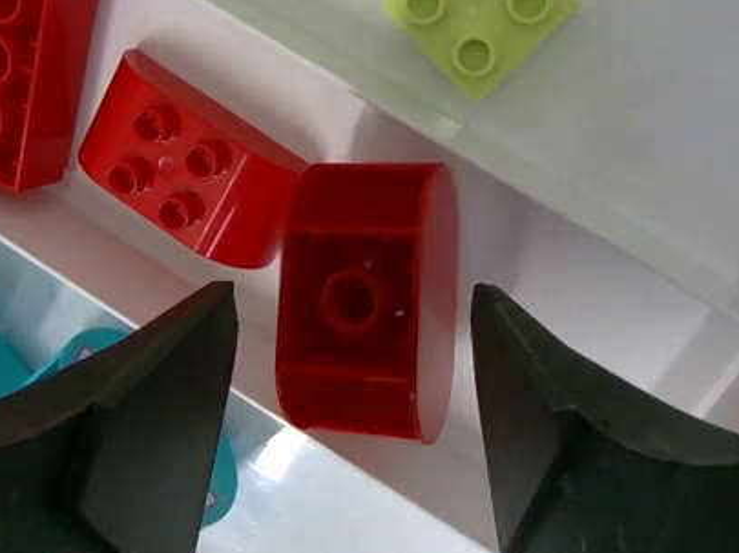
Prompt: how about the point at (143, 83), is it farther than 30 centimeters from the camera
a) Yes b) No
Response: b

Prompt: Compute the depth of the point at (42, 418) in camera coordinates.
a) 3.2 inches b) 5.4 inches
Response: a

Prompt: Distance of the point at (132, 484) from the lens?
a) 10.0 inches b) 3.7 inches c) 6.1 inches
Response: b

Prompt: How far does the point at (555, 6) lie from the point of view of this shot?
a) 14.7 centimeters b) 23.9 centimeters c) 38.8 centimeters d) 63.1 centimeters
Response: a

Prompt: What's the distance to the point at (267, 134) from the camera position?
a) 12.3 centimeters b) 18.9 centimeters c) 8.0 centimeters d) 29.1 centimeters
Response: b

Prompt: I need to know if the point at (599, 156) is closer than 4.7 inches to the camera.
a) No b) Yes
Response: a

